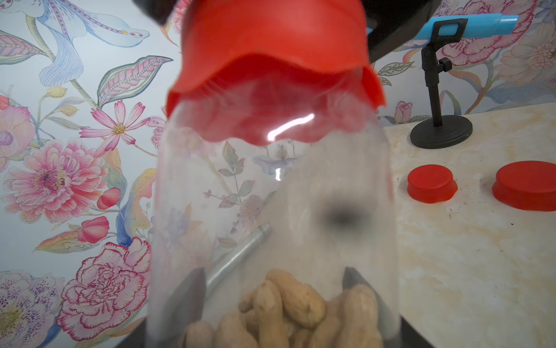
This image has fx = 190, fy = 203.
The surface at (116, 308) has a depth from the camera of 35.7 centimeters.
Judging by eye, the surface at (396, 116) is 64.0 centimeters from the camera.
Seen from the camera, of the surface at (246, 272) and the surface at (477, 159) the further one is the surface at (477, 159).
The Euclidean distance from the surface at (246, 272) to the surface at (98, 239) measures 27.0 centimeters.
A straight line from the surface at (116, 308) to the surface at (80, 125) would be 31.2 centimeters long.
